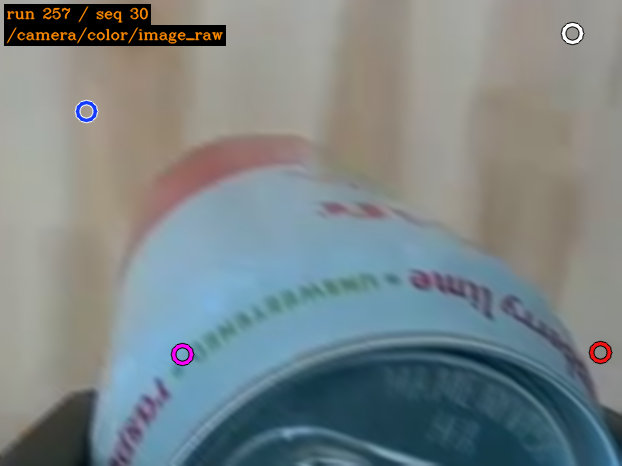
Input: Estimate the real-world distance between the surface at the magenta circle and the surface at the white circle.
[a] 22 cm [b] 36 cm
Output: a
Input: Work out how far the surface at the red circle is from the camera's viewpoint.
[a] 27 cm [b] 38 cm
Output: a
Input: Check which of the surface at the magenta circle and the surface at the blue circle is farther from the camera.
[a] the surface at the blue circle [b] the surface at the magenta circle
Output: a
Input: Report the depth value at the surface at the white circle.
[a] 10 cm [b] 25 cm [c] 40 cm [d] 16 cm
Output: b
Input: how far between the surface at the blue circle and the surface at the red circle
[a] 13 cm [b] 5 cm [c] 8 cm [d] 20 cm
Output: d
